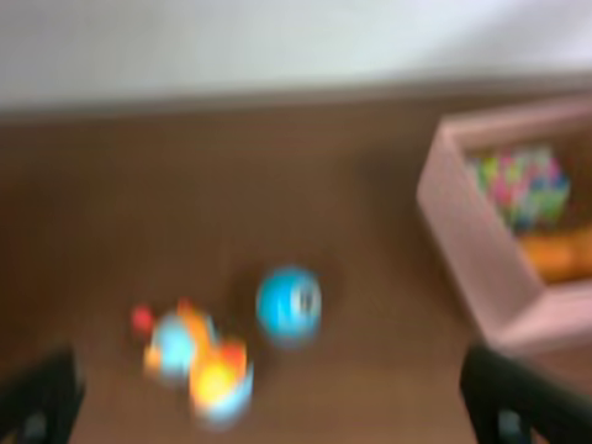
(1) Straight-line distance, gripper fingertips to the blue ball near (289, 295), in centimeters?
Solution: Approximately 24.1 cm.
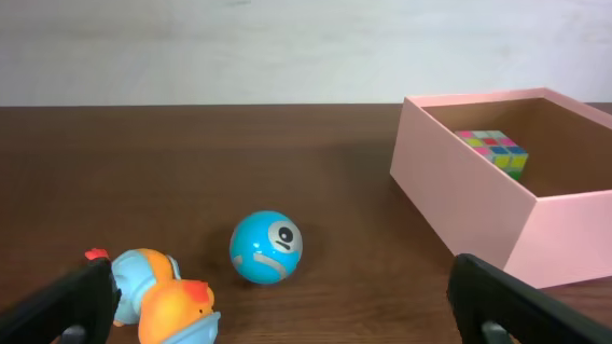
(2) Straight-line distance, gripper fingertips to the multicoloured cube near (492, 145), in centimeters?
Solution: Approximately 36.8 cm.
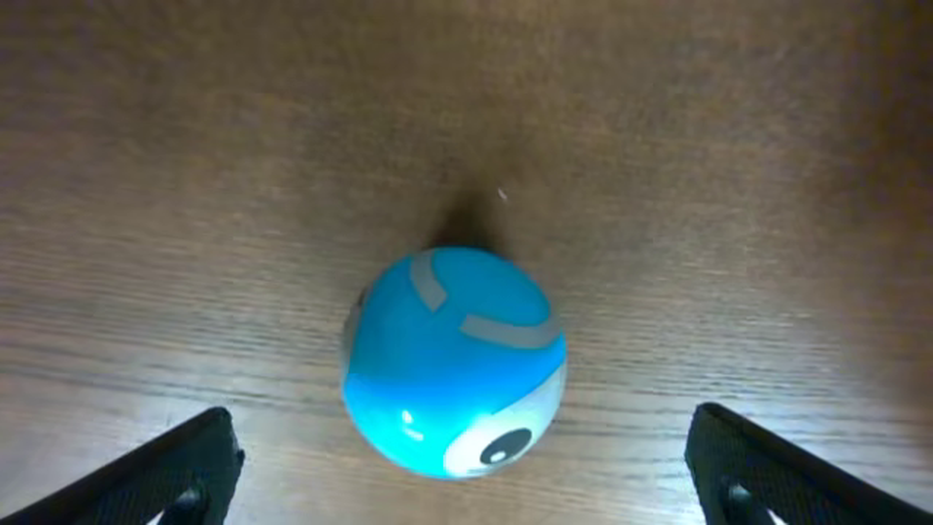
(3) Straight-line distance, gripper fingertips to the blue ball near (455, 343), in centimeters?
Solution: Approximately 1.9 cm.
